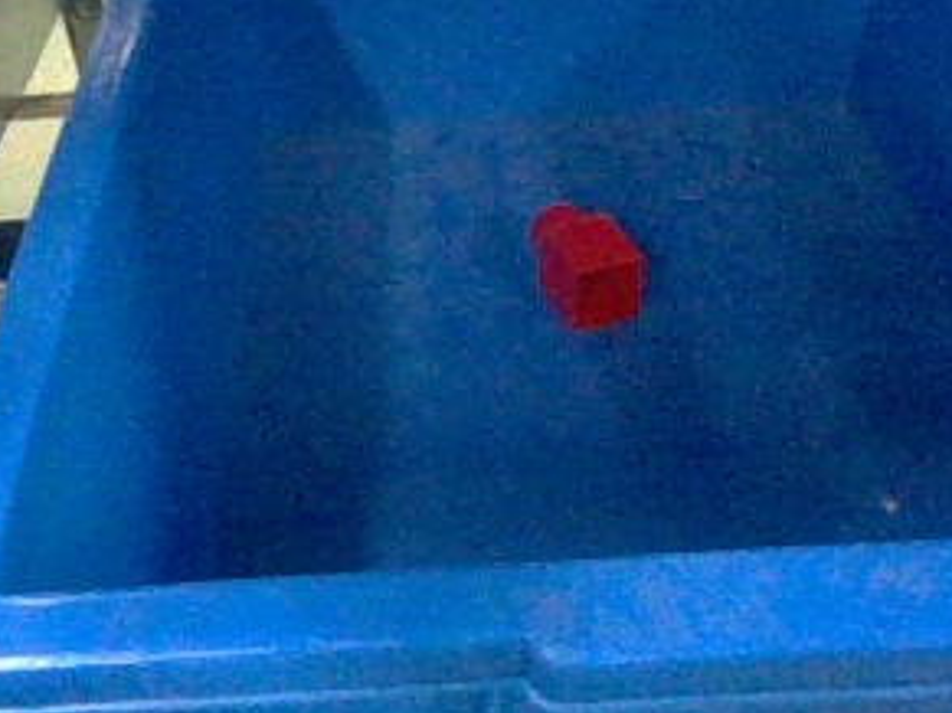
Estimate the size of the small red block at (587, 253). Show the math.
True size: about 5.8 cm
Edge pixels: (573, 204), (609, 330)
Size in pixels = sqrt((609 - 573)^2 + (330 - 204)^2) = 131 px
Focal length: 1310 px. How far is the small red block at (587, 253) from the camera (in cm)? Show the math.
Distance = focal length * true size / size in pixels = 1310 * 5.8 / 131 = 58.0 cm
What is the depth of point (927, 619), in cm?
22.2
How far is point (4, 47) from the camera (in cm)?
85.2
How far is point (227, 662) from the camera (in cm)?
23.1
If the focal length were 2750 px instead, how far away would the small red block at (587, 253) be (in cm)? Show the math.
Distance = focal length * true size / size in pixels = 2750 * 5.8 / 131 = 121.8 cm
